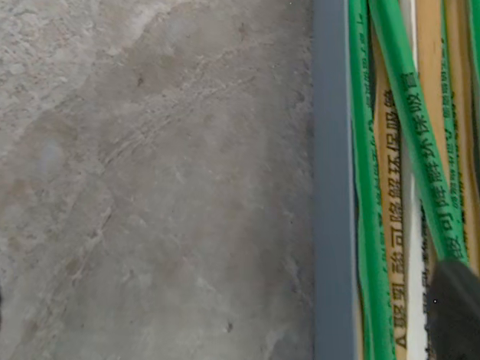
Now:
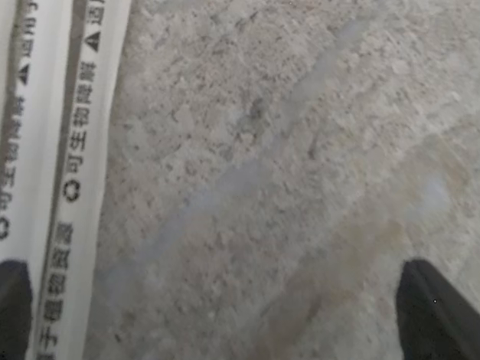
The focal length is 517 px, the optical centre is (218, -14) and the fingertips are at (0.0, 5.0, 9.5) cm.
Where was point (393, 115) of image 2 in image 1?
[13, 104]
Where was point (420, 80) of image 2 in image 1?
[34, 74]
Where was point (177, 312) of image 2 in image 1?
out of view
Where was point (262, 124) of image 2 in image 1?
out of view
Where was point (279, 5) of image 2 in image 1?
out of view
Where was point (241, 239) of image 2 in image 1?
out of view
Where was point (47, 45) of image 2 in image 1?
out of view
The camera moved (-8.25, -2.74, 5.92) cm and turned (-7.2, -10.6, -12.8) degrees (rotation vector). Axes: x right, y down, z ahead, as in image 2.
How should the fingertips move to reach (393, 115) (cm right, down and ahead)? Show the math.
Same point in image 1: (13, 104)
Lens distortion: small
Corrected for the turn = (13, 104) rotated by (7.2, 10.6, 12.8) degrees = (107, -1)
Parallax in x = 107 − 393 = -286 px
Pixels from centre = 107 − 218 = -111 px
Depth = (focal length × move right − pixels from centre × move ahead) ÷ parallax = (517 × (-8.25) − (-111) × 5.92) ÷ (-286) = (-4265.25 − (-657.12)) ÷ (-286) = -3608.13 ÷ (-286) = 12.6 cm
Right of the camera ≈ 4.3 cm
Down from the camera ≈ 2.9 cm
From the fingertips = (right, down, depth) − fingertips = (4.3, 2.9, 12.6) − (0.0, 5.0, 9.5) = (4.3, -2.1, 3.1) cm
Would closing now pinch that exact spot? no
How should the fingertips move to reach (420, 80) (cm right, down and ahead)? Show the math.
Same point in image 1: (34, 74)
Lens distortion: small
Corrected for the turn = (34, 74) rotated by (7.2, 10.6, 12.8) degrees = (130, -24)
Parallax in x = 130 − 420 = -290 px
Pixels from centre = 130 − 218 = -88 px
Depth = (focal length × move right − pixels from centre × move ahead) ÷ parallax = (517 × (-8.25) − (-88) × 5.92) ÷ (-290) = (-4265.25 − (-520.96)) ÷ (-290) = -3744.29 ÷ (-290) = 12.9 cm
Right of the camera ≈ 5.0 cm
Down from the camera ≈ 2.2 cm
From the fingertips = (right, down, depth) − fingertips = (5.0, 2.2, 12.9) − (0.0, 5.0, 9.5) = (5.0, -2.8, 3.4) cm
Would closing now pinch that exact spot? no
